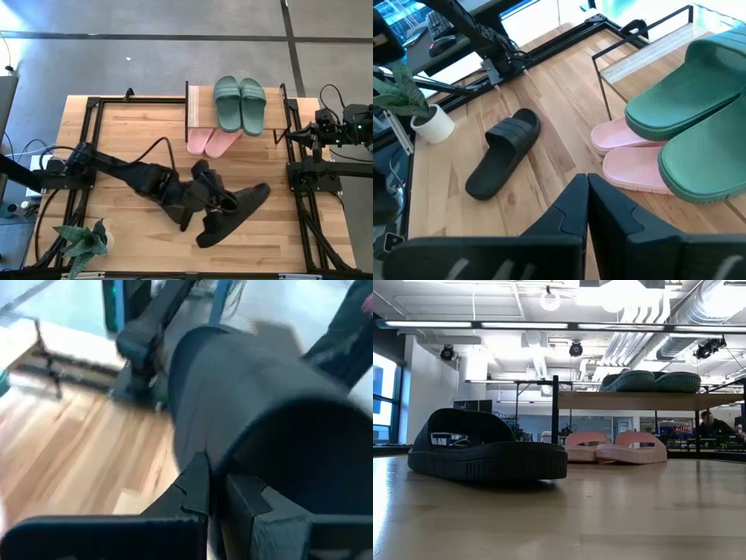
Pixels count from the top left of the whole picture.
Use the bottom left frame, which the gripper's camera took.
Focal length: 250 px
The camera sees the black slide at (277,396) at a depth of 9.0 cm.
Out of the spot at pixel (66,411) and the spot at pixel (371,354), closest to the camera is the spot at pixel (371,354).
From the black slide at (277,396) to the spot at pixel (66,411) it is 51.7 cm.
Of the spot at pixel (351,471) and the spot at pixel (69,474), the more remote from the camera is the spot at pixel (69,474).
